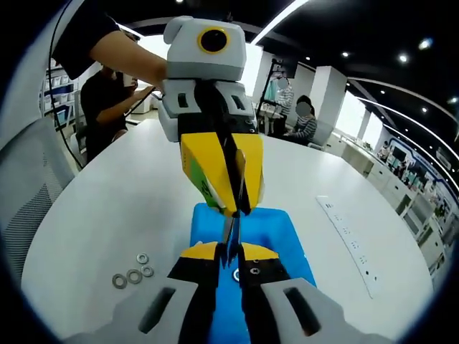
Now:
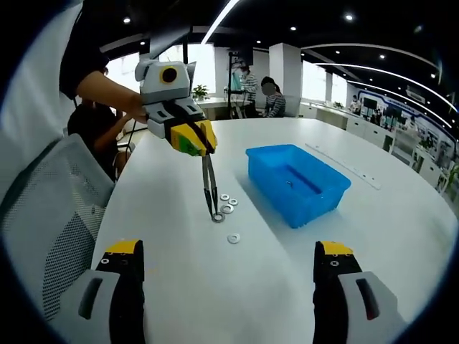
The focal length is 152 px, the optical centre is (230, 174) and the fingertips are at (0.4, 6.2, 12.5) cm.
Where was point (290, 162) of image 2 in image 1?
[274, 233]
